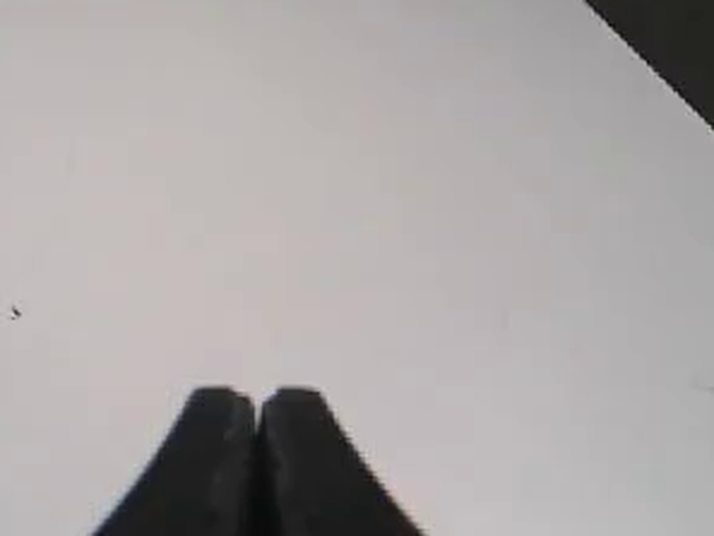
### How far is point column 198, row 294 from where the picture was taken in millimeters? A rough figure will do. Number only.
425

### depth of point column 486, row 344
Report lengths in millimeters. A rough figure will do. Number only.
407

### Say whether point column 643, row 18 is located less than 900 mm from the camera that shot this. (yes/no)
no

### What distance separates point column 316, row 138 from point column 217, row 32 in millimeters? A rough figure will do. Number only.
114

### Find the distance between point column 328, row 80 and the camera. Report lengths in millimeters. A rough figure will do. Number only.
550

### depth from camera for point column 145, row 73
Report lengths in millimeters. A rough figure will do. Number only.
554

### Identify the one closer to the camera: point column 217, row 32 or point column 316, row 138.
point column 316, row 138

